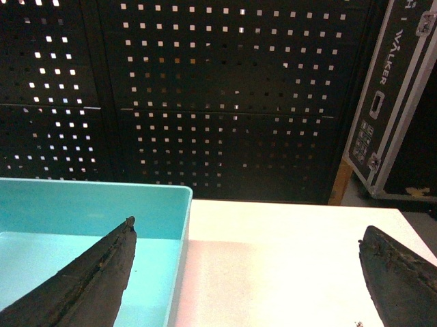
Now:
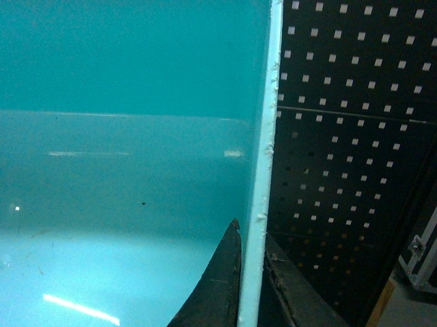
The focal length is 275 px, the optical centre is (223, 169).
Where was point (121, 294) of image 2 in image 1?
out of view
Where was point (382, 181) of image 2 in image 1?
[333, 52]
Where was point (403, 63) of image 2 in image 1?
out of view
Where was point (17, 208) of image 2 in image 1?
out of view
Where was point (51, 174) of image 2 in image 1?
out of view
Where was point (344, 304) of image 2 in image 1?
[311, 182]
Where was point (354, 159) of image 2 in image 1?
[308, 32]
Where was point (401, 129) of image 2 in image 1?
out of view
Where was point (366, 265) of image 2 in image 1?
[326, 139]
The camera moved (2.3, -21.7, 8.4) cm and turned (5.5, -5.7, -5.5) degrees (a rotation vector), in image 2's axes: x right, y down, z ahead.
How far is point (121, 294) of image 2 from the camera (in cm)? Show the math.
Match in image 1: out of view, so can't triangulate
Depth ≈ 15.9 cm
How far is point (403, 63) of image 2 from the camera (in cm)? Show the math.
Match in image 1: out of view, so can't triangulate
Depth ≈ 46.9 cm
